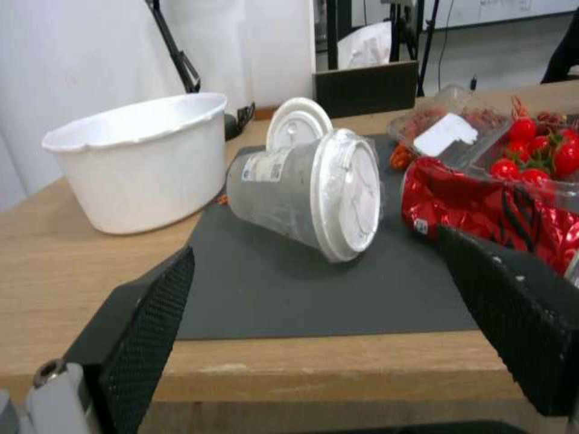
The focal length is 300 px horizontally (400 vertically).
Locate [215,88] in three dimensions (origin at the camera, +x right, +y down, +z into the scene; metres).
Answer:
(-0.188, -0.256, 0.761)

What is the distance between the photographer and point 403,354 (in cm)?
18.4

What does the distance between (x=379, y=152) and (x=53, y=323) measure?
1.410 ft

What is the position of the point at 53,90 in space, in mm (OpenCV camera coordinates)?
(-634, -264, 790)

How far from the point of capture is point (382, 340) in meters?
0.20

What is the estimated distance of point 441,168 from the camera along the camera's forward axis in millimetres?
250

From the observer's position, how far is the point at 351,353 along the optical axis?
190mm

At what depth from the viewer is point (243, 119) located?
0.68m

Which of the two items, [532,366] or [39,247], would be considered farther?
[39,247]

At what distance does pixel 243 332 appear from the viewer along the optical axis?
214 millimetres

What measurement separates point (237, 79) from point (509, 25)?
8.766ft

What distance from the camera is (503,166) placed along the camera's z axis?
0.31m

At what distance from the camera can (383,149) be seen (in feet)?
1.53

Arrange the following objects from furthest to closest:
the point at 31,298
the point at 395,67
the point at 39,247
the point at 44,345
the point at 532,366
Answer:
the point at 395,67, the point at 39,247, the point at 31,298, the point at 44,345, the point at 532,366

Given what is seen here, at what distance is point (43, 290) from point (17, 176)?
73.0cm

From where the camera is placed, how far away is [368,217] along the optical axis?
9.95 inches

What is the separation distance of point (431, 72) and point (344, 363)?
9.212 feet

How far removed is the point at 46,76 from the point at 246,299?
879mm

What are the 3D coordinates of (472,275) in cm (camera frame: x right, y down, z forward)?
(6.0, 1.4, 9.5)

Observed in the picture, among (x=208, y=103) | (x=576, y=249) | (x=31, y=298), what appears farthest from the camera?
(x=208, y=103)

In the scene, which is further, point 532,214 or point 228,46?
point 228,46

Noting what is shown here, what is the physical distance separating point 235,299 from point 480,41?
295.8 centimetres

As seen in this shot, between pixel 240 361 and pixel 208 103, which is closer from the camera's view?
pixel 240 361
